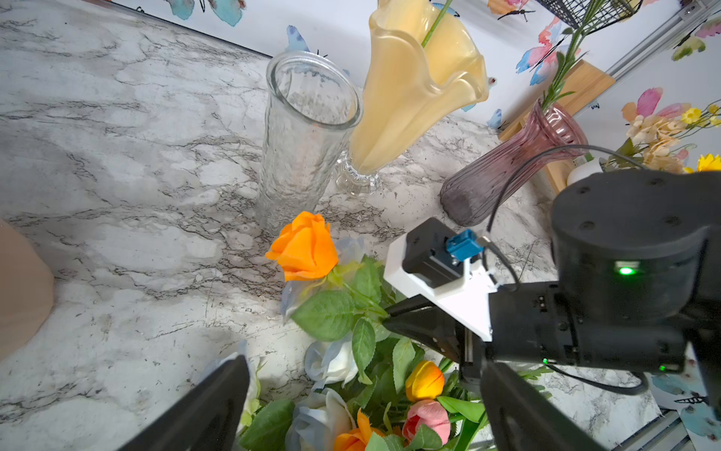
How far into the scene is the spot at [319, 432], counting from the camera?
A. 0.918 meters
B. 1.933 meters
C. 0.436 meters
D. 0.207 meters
D.
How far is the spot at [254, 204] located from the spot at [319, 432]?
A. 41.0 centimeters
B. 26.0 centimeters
B.
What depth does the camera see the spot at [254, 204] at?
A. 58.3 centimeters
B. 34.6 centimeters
B.
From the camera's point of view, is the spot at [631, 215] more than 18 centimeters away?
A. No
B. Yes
A.
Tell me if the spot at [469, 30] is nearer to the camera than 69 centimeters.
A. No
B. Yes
B.
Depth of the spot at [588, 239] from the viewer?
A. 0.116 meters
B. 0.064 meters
A.
